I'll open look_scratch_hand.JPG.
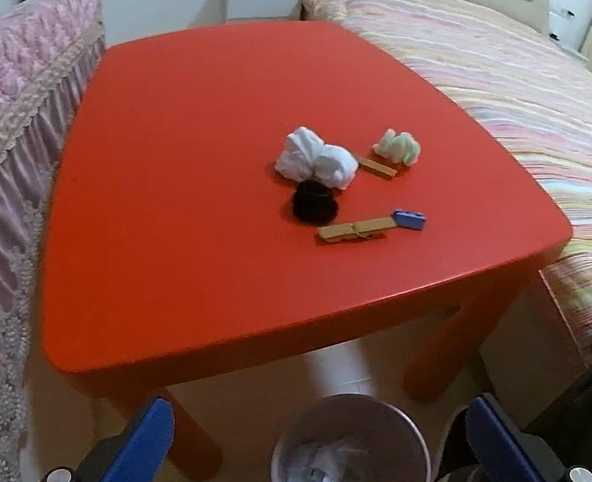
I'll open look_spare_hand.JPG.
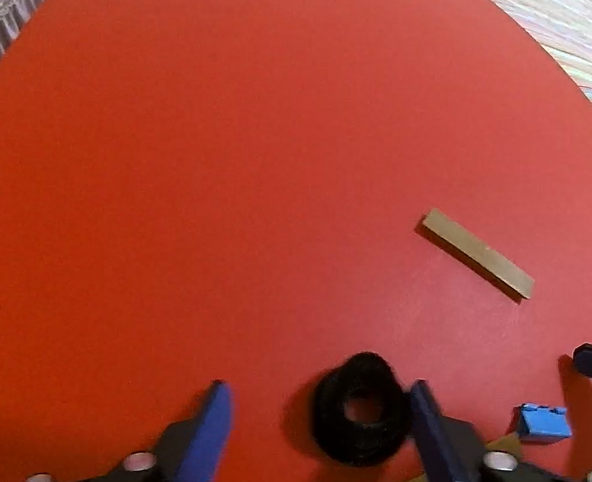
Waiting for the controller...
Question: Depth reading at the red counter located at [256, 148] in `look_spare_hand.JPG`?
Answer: ~17.2 centimetres

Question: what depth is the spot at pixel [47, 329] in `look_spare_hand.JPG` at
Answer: ~12.5 centimetres

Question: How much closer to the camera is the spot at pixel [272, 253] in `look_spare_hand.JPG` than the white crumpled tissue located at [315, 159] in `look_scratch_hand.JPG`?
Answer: 15.8 centimetres

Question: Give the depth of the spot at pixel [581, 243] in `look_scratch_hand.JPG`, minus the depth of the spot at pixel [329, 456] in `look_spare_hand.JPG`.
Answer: 30.1 centimetres

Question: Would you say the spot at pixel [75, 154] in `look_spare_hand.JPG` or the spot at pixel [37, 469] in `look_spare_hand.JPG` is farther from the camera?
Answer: the spot at pixel [75, 154] in `look_spare_hand.JPG`

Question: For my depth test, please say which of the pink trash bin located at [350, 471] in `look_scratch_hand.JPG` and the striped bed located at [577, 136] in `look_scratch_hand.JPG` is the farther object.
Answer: the striped bed

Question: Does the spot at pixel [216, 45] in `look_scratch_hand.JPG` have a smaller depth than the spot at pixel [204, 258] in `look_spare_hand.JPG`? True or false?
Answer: false

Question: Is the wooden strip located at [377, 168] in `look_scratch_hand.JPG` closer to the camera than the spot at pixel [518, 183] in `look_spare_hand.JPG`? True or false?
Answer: false

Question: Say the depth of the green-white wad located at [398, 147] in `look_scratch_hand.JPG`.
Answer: ~33.6 centimetres

